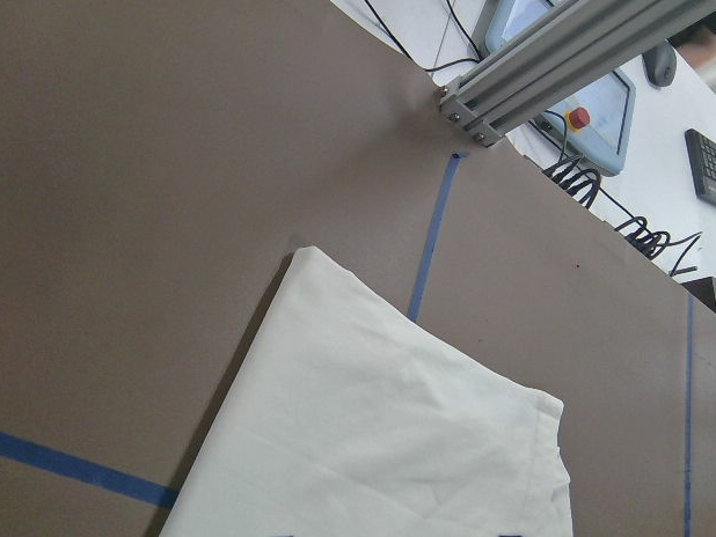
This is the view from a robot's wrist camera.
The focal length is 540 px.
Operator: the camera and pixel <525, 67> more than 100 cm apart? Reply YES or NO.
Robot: NO.
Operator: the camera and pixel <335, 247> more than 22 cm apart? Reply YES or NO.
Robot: YES.
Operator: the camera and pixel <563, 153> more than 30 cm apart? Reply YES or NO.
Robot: YES.
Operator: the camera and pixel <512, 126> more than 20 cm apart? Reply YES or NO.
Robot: YES.
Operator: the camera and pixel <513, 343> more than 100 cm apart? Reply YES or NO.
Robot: NO.
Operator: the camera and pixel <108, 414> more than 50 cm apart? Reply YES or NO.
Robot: NO.
